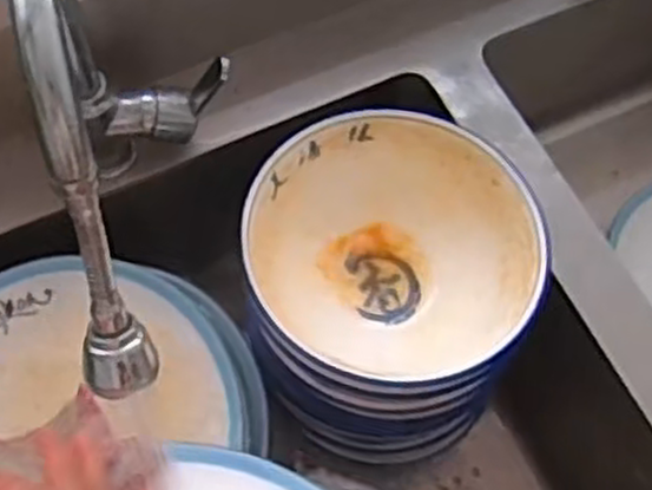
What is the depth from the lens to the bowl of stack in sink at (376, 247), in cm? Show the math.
Opposite edges: (242, 249), (549, 249)
True size across the line of sight: about 22.3 cm
Apparent size = 549 - 242 = 307 px
Focal length: about 900 px
Depth = focal length * true size / apparent size = 900 * 22.3 / 307 = 65.4 cm
